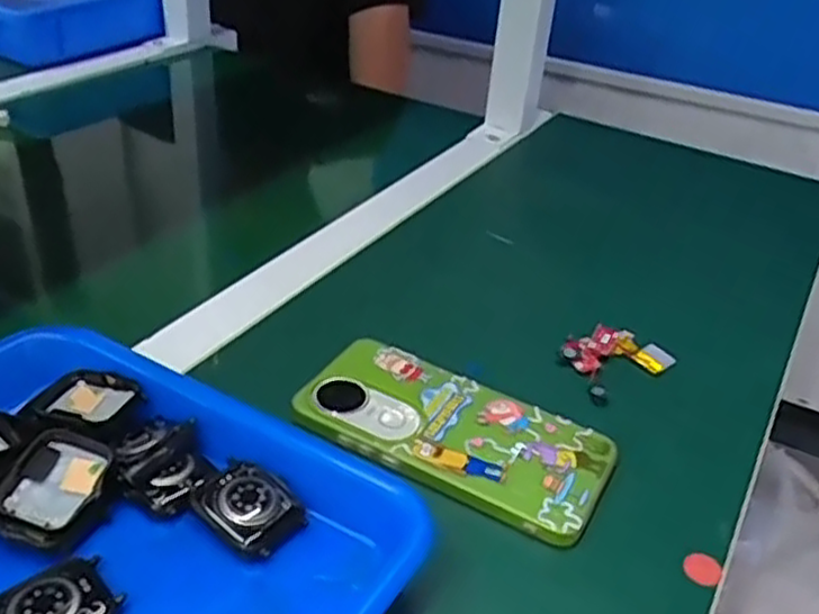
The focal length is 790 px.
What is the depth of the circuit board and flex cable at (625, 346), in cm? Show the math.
Edges: (590, 397), (672, 356)
True size: about 5.3 cm
Size in the image = sqrt((672 - 590)^2 + (397 - 356)^2) = 92 px
Distance = focal length * true size / size in the image = 790 * 5.3 / 92 = 45.5 cm
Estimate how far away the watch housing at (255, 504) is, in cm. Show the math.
Edges: (216, 474), (280, 546)
True size: about 4.1 cm
Size in the image = sqrt((280 - 216)^2 + (546 - 474)^2) = 96 px
Distance = focal length * true size / size in the image = 790 * 4.1 / 96 = 33.7 cm
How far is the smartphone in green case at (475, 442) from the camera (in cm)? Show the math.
Edges: (323, 368), (599, 499)
True size: about 15.5 cm
Size in the image = sqrt((599 - 323)^2 + (499 - 368)^2) = 306 px
Distance = focal length * true size / size in the image = 790 * 15.5 / 306 = 40.0 cm
